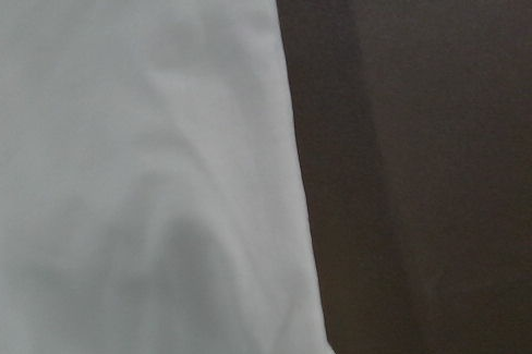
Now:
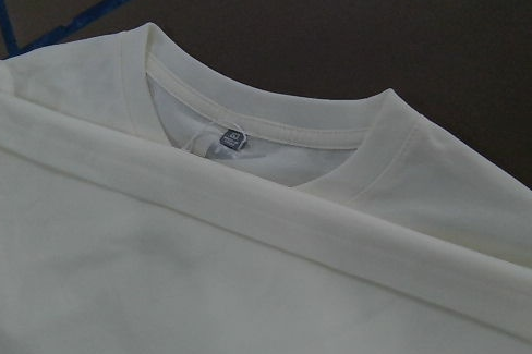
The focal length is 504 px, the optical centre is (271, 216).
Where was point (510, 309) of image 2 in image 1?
out of view
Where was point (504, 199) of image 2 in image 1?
out of view
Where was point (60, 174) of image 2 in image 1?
out of view
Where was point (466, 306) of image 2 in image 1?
out of view
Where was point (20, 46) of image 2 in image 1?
out of view
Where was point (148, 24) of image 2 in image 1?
out of view
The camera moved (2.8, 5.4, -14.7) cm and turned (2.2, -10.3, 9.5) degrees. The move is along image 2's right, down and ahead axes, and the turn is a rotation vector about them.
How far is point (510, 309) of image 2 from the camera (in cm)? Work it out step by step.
In image 1: out of view, so can't triangulate
Depth ≈ 25.8 cm
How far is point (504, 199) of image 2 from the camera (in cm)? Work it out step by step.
In image 1: out of view, so can't triangulate
Depth ≈ 26.2 cm
